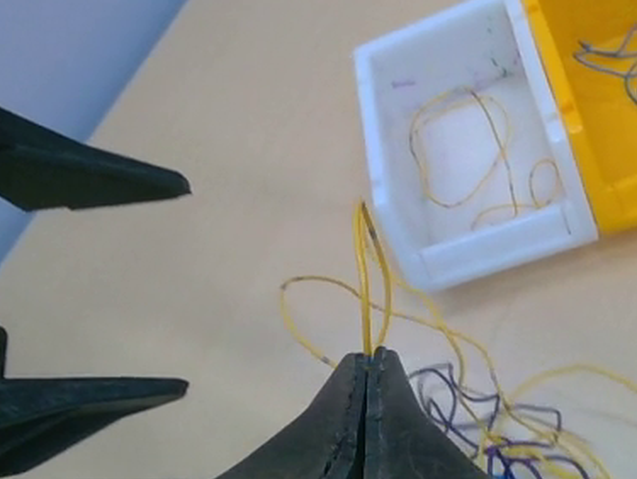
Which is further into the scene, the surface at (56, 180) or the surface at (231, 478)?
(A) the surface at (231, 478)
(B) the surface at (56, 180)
B
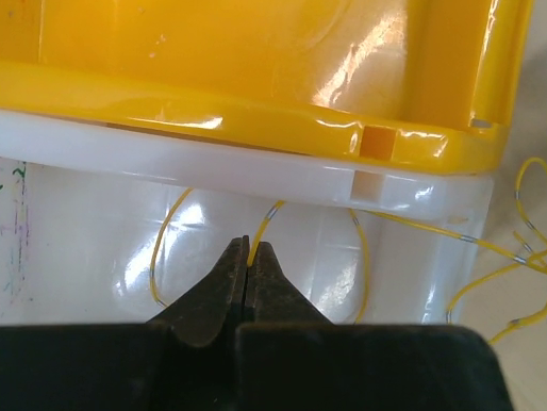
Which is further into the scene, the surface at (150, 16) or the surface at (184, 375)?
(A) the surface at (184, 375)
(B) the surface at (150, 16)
B
